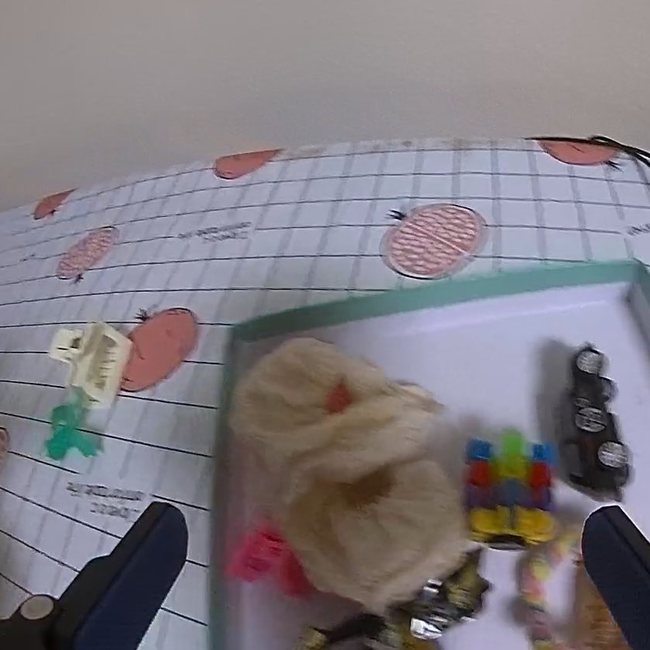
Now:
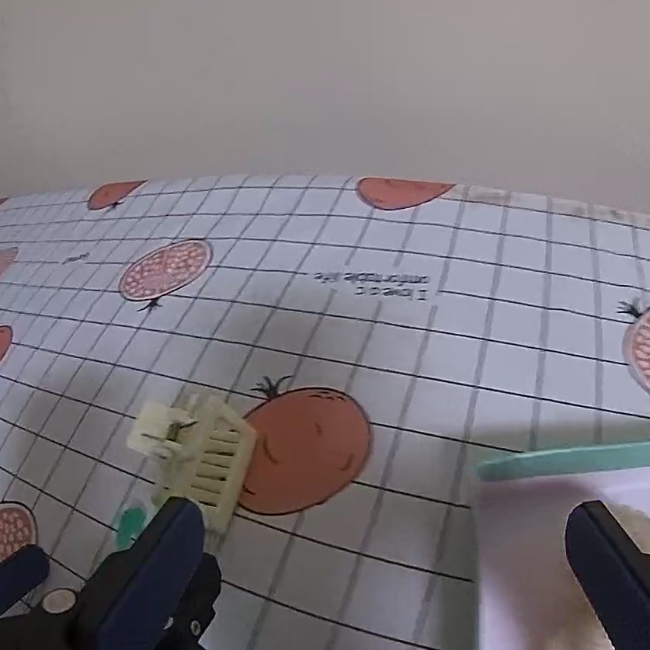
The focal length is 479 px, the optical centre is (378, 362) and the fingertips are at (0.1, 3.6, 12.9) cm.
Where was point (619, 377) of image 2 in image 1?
[373, 265]
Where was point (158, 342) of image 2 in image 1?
[80, 302]
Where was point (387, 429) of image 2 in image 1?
[206, 325]
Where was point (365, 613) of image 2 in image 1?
[185, 440]
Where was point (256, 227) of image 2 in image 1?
[145, 210]
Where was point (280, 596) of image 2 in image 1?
[140, 438]
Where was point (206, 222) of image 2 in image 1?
[114, 213]
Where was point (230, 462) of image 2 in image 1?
[112, 362]
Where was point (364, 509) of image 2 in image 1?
[189, 376]
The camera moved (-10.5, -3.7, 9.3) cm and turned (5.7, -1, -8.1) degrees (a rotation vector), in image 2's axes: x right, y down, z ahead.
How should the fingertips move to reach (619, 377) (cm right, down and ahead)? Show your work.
Same point in image 1: (373, 265)
Lens distortion: too large to triangulate
Depth ≈ 20.9 cm
Right of the camera ≈ 11.6 cm
Down from the camera ≈ 0.7 cm
Offset = (right, down, depth) - fingertips = (11.6, 0.7, 20.9) - (0.1, 3.6, 12.9) = (11.5, -2.9, 8.0) cm
If I closed now, would that point be between the fingertips? no
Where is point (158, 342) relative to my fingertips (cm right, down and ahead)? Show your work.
Same point in image 1: (80, 302)
Lens distortion: too large to triangulate
Depth ≈ 24.3 cm
Right of the camera ≈ -12.1 cm
Down from the camera ≈ -1.1 cm
Offset = (right, down, depth) - fingertips = (-12.1, -1.1, 24.3) - (0.1, 3.6, 12.9) = (-12.2, -4.7, 11.4) cm
If I closed now, would that point be between the fingertips? no
